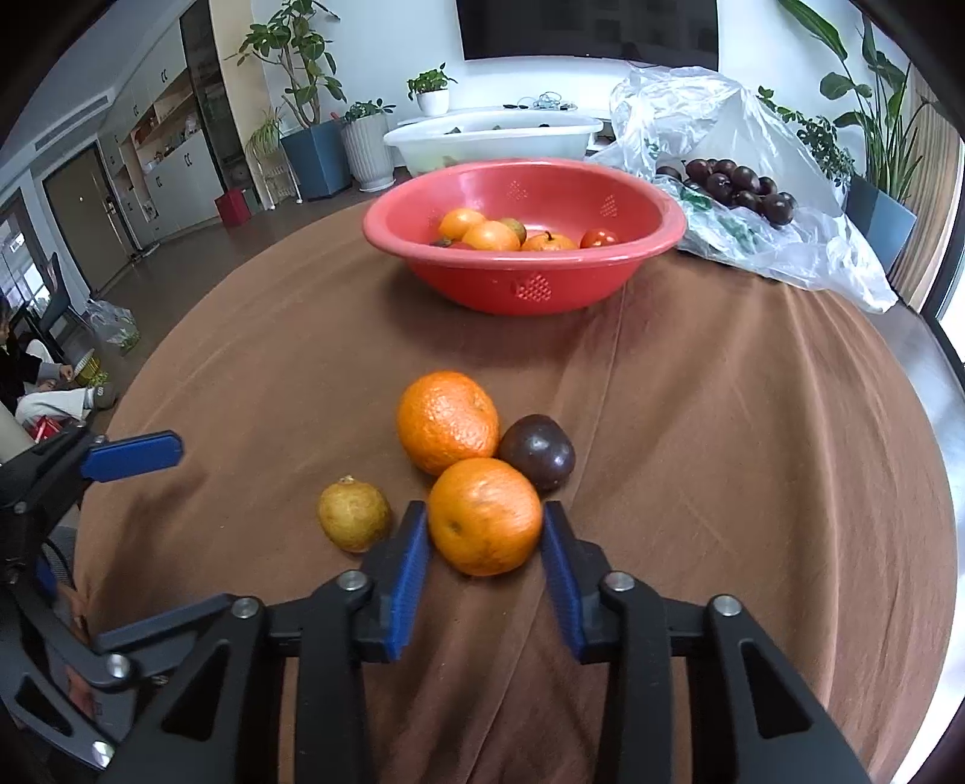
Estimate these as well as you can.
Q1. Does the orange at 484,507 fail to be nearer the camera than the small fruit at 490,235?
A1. no

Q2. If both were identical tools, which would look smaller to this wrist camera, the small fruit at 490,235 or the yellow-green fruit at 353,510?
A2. the small fruit

